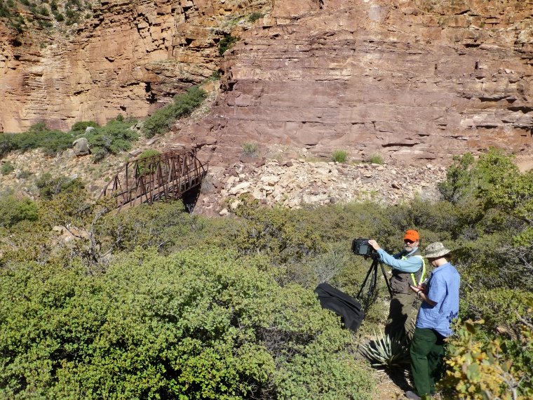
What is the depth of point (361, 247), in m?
4.904
